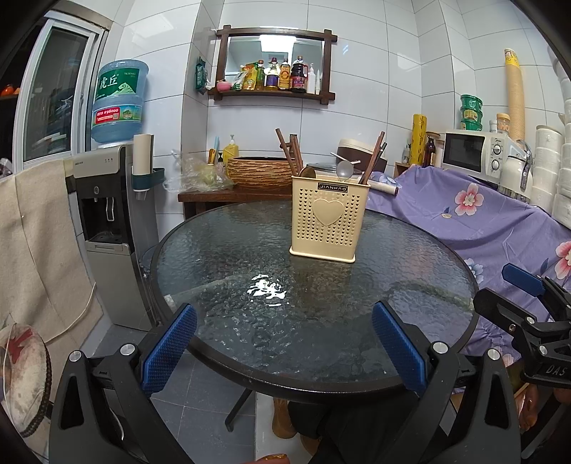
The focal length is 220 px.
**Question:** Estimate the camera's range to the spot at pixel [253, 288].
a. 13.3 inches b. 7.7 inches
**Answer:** a.

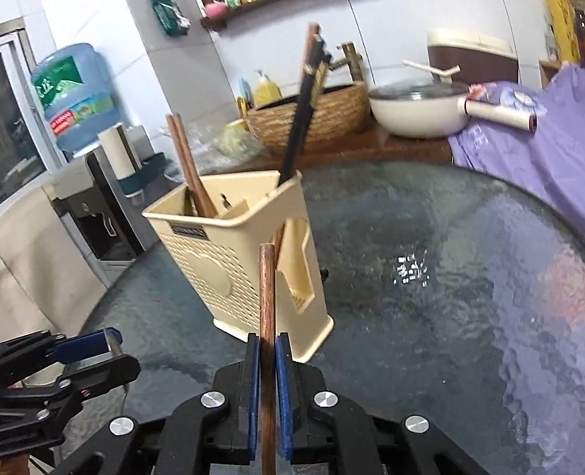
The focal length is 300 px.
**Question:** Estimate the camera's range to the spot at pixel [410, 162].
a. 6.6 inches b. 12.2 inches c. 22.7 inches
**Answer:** c.

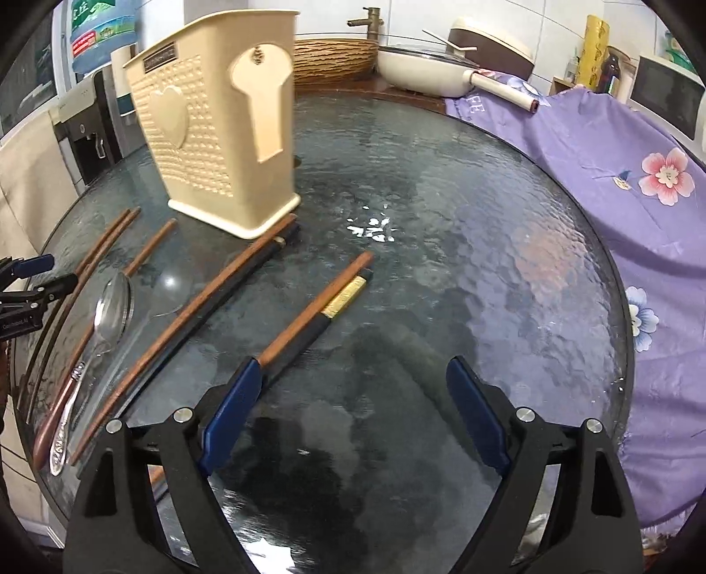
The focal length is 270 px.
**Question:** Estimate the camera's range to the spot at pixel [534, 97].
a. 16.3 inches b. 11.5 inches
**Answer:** a.

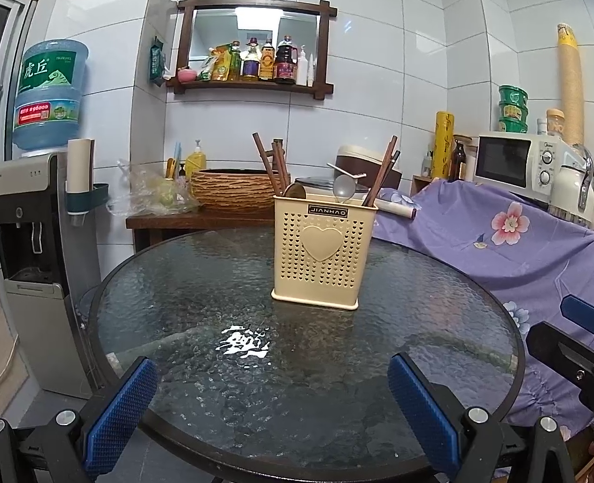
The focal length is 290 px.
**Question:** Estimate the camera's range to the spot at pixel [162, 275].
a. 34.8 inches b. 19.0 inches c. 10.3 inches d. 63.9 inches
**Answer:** b.

